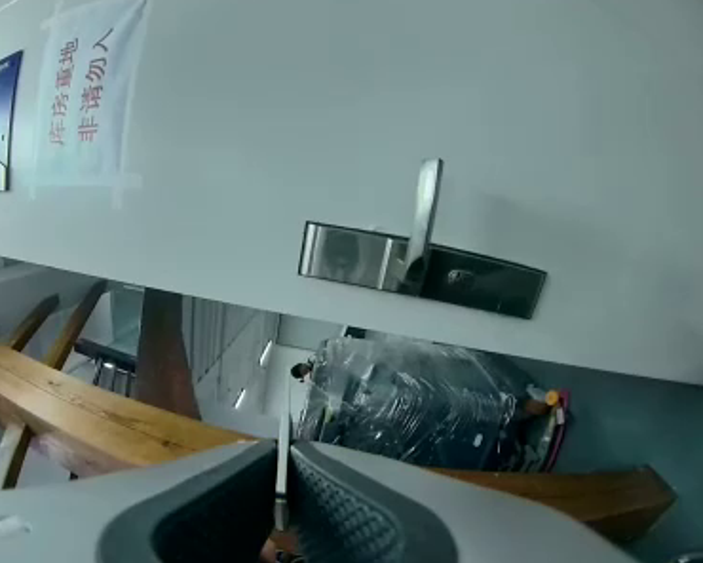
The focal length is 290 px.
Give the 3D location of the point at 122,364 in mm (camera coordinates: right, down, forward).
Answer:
(-2509, 902, 2475)

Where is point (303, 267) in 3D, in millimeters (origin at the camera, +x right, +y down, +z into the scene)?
(-62, -19, 366)

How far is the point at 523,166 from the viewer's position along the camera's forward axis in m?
0.346

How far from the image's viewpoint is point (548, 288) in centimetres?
39.2

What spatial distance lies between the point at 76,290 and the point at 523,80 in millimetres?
1709

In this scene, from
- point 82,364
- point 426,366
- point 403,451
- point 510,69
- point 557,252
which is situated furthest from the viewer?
point 82,364

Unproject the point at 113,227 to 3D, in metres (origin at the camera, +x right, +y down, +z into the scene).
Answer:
(-0.352, -0.089, 0.339)

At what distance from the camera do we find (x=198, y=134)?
318 millimetres

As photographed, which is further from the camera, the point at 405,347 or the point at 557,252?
the point at 405,347

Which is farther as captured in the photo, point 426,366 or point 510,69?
point 426,366

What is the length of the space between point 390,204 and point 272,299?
0.198m

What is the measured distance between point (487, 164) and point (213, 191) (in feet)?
1.144

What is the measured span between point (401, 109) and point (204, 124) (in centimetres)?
24.6

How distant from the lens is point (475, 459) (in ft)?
3.624

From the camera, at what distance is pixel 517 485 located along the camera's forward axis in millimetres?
544

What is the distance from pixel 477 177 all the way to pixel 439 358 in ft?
3.619

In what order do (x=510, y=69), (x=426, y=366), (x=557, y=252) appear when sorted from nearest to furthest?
(x=510, y=69)
(x=557, y=252)
(x=426, y=366)

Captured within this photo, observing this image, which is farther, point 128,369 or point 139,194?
point 128,369

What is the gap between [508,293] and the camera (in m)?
0.383

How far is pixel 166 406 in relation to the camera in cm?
68.7

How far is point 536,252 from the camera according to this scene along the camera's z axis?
0.377 m

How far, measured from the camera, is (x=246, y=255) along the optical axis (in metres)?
0.363

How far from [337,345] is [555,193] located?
1.058 metres
